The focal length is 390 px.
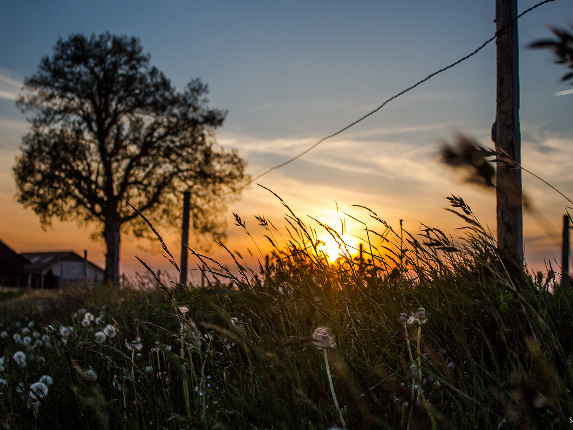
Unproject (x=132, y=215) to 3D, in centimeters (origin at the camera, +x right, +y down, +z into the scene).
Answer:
(-804, 3, 2020)

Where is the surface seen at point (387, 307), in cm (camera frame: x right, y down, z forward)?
(50, 46, 196)

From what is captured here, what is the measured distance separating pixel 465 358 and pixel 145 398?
157cm

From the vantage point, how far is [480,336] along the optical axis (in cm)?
180

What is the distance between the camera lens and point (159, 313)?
3.89 m

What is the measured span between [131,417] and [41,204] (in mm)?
22685

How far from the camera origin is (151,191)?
821 inches

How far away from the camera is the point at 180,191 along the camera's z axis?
2107 centimetres

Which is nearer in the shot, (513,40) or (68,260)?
(513,40)

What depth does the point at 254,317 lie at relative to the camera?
183 centimetres

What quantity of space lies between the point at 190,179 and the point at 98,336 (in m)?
19.0

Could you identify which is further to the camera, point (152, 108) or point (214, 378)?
point (152, 108)

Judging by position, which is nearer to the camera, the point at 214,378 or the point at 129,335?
the point at 214,378

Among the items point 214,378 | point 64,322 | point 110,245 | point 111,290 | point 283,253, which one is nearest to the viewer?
point 214,378

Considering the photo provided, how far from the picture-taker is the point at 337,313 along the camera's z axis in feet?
5.77

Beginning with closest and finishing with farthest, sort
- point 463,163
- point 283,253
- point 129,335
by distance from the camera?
point 283,253 < point 463,163 < point 129,335

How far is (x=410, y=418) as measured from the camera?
0.98 m

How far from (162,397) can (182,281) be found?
0.68 m

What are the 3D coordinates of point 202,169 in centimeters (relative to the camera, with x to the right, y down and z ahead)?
(-459, -247, 2123)

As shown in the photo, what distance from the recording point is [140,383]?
1.58 meters

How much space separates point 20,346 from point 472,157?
218 inches

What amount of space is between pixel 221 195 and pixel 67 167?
7.94 m

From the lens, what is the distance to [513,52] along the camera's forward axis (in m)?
3.68
